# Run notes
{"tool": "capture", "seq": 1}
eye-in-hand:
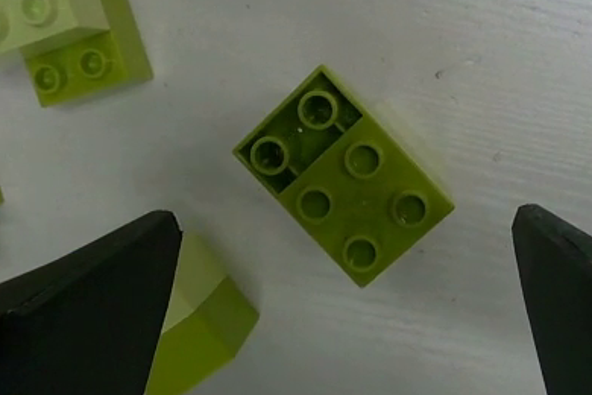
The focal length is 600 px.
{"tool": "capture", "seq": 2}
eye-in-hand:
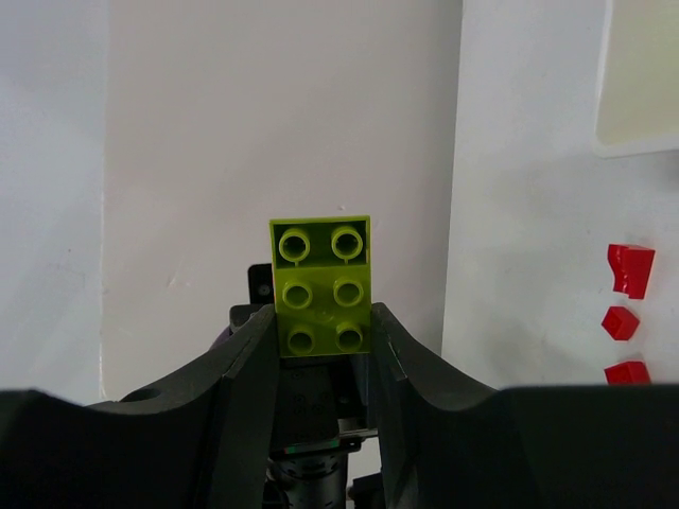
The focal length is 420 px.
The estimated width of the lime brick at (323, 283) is 0.033 m.
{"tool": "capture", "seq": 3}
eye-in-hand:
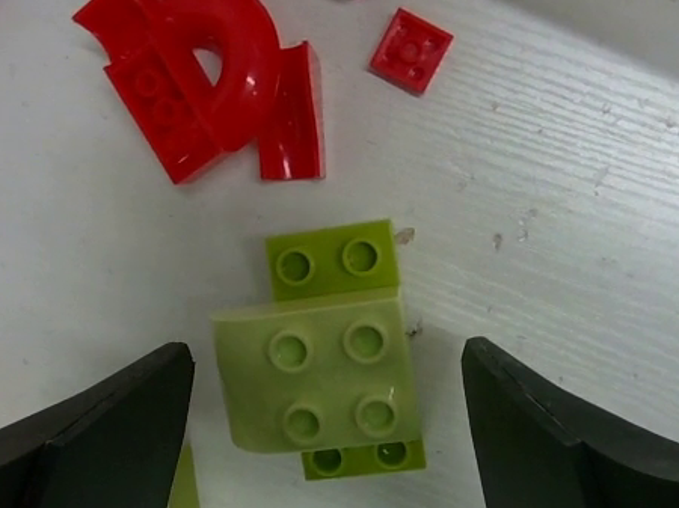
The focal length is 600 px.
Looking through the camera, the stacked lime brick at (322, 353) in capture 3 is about 0.127 m away.
